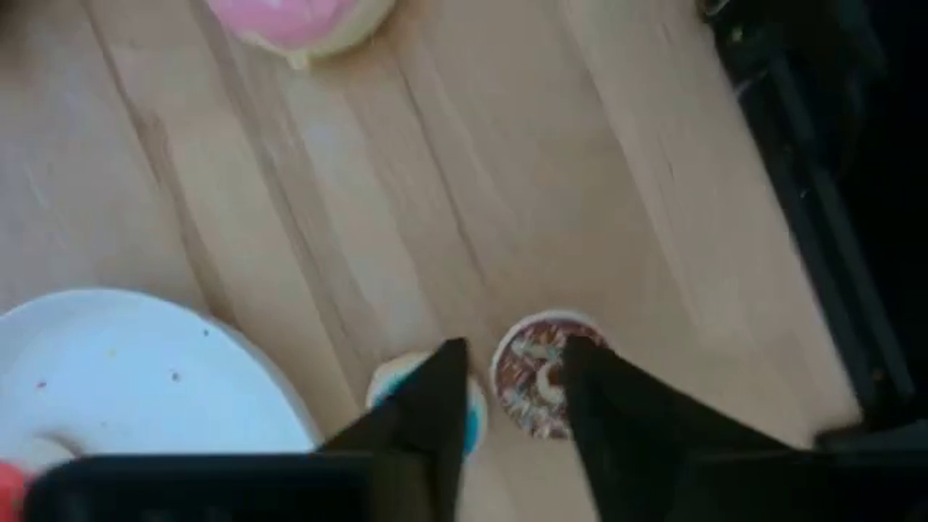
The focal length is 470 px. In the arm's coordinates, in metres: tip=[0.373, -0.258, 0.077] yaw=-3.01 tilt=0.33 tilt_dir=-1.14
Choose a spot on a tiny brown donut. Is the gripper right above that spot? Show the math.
Tiny brown donut: at (540, 380)
Where the gripper would land: (513, 305)
Gap right in the picture ≈ 0.010 m
Gap up in the picture ≈ -0.026 m
Picture right, in the arm's axes = (cos(yaw), sin(yaw)) = (cos(-3.01), sin(-3.01)) = (-0.991, -0.131)
Picture up, in the arm's axes = (-sin(yaw), cos(yaw)) = (0.131, -0.991)
Move = gap right × picture right + gap up × picture up = 0.010 × (-0.991, -0.131) + (-0.026) × (0.131, -0.991) = (-0.013, 0.024) m
Goal = tip + move = (0.373, -0.258) + (-0.013, 0.024) = (0.360, -0.234) m
Distance to move = √((-0.013)² + 0.024²) = 0.027 m
Lined up (within 0.02 m)? 0.027 ≥ 0.02, so no
